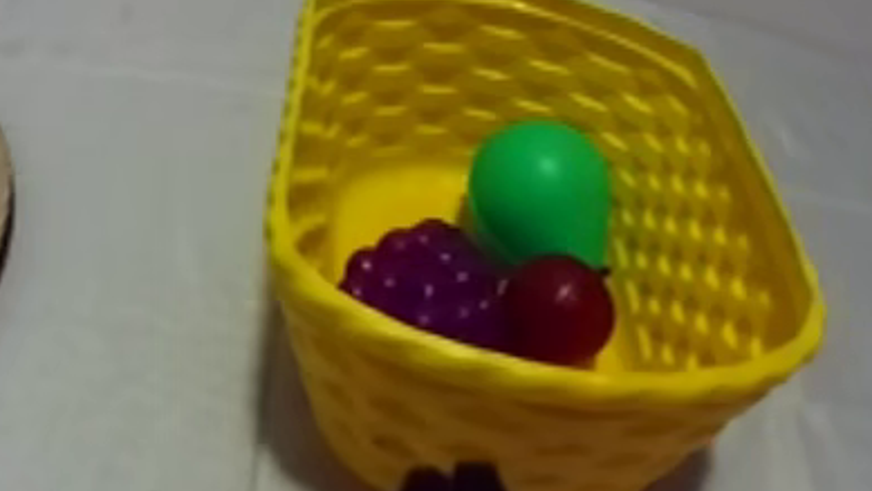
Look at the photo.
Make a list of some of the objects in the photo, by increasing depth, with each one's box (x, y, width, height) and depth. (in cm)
1. purple grape bunch: [341, 220, 163, 130]; 32.3 cm
2. green pear: [466, 121, 144, 148]; 37.0 cm

